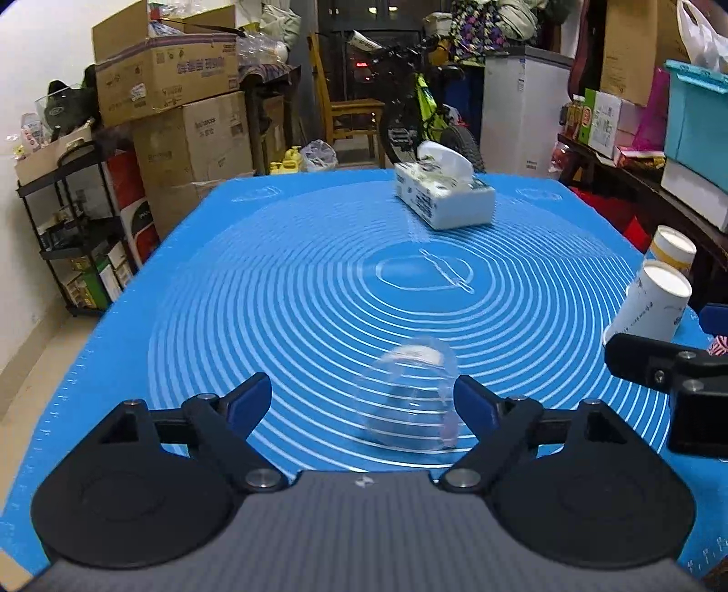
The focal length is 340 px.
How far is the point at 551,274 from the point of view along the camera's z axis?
12.70 inches

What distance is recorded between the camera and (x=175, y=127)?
783 mm

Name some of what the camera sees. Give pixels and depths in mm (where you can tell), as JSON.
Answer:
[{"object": "clear plastic cup", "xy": [412, 398]}, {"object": "bicycle", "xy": [423, 113]}, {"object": "blue mat", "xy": [295, 283], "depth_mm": 320}]

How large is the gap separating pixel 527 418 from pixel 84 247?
1123 mm

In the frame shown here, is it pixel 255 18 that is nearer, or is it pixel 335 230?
pixel 335 230

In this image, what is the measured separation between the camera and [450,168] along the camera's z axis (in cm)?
39.5

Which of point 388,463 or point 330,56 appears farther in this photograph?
point 330,56

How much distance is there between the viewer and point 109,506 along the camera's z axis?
0.131 feet

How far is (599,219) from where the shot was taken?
17.47 inches

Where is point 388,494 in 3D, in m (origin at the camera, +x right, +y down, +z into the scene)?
(0.004, 0.036, 0.056)

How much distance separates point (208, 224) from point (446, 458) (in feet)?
1.398

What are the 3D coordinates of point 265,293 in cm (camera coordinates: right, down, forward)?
(-9.2, -0.5, 30.8)

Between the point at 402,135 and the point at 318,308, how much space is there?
1102 mm

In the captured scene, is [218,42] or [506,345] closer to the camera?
[506,345]

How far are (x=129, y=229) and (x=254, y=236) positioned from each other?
86.7cm

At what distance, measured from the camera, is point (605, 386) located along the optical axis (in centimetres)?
20.6

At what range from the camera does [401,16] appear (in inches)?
85.92

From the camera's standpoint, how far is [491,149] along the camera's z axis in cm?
164.9
